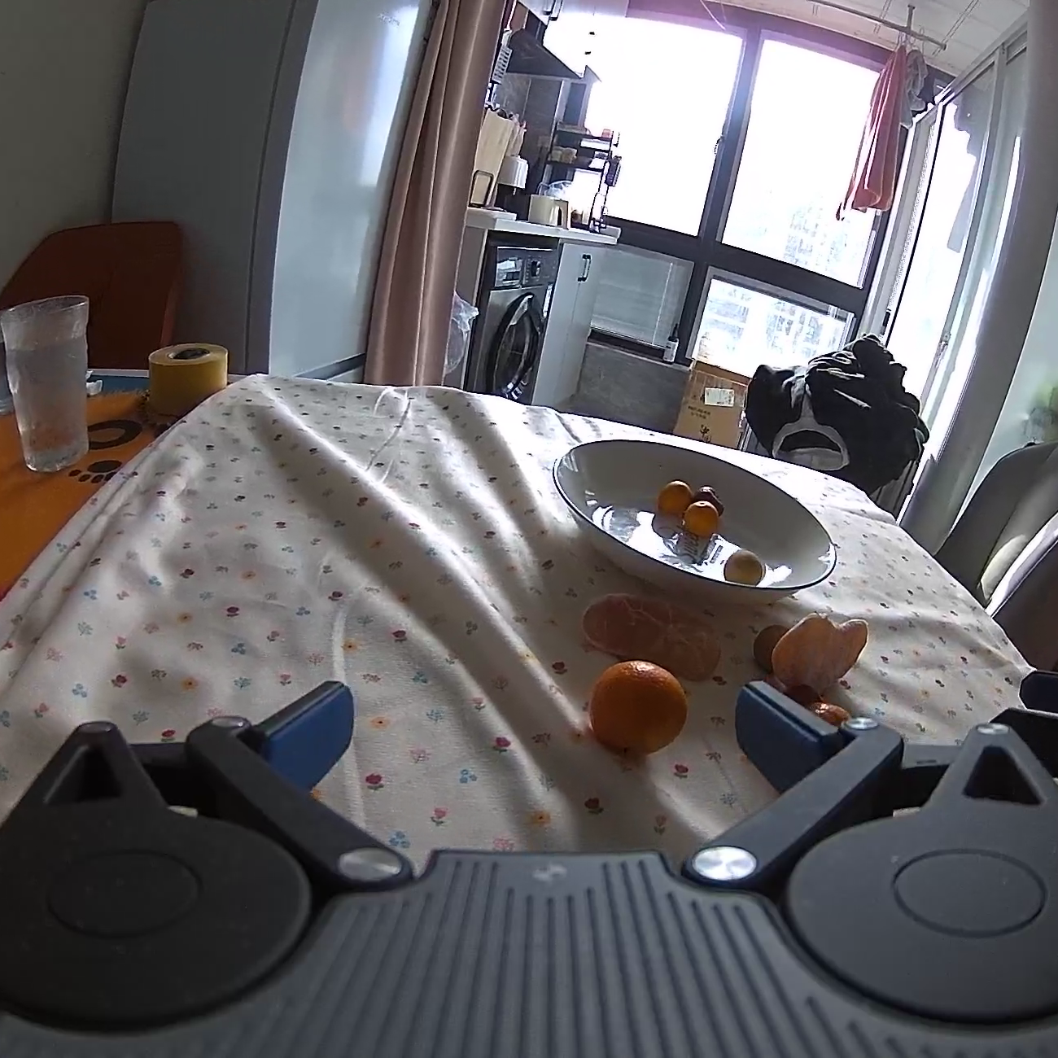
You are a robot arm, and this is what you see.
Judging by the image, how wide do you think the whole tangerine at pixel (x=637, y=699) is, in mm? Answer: 42 millimetres wide.
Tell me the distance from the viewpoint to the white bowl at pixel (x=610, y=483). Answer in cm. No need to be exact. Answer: Estimated at 46 centimetres.
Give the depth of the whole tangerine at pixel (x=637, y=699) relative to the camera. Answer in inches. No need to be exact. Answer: Around 9 inches.
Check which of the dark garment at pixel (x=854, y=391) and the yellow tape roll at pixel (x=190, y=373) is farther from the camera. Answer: I think the dark garment.
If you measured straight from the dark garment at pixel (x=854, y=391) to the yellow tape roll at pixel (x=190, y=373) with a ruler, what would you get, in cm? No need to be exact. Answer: About 128 centimetres.
